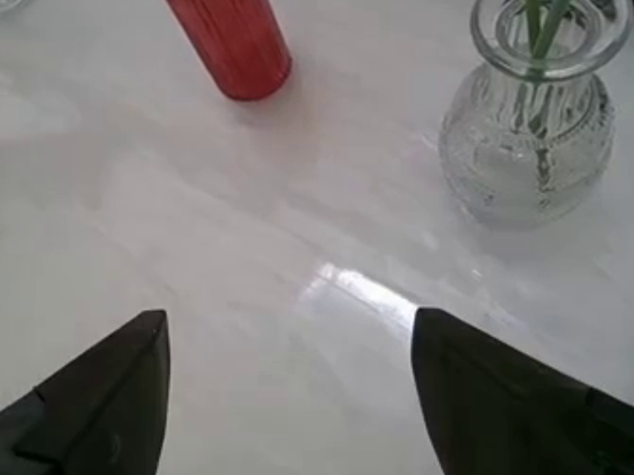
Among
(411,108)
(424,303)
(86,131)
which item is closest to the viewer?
(424,303)

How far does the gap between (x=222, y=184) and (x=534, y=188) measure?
0.180m

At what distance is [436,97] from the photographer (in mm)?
364

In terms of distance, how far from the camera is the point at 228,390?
0.328m

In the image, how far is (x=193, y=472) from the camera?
0.316 m

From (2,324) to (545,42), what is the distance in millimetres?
340

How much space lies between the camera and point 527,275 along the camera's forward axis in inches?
12.59

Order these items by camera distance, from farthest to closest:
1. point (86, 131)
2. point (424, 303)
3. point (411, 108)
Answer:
point (86, 131), point (411, 108), point (424, 303)

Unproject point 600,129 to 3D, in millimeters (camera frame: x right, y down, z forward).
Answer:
(111, -43, 258)

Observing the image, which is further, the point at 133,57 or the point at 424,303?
the point at 133,57

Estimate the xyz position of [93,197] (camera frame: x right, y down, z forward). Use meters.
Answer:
(-0.148, -0.026, 0.389)

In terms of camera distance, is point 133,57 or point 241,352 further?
point 133,57

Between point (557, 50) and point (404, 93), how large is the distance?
0.162 m

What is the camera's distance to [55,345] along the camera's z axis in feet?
1.172

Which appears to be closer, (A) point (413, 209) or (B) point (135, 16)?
(A) point (413, 209)

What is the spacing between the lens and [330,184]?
0.359 meters

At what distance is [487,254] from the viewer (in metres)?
0.327

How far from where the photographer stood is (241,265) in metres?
0.352

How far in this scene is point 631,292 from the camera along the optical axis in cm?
30.8

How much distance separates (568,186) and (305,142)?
15.1 centimetres

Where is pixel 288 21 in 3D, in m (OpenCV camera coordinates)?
(-0.020, -0.143, 0.405)

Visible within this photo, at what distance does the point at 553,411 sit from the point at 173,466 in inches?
11.29

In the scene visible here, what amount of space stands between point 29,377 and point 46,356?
1.6cm
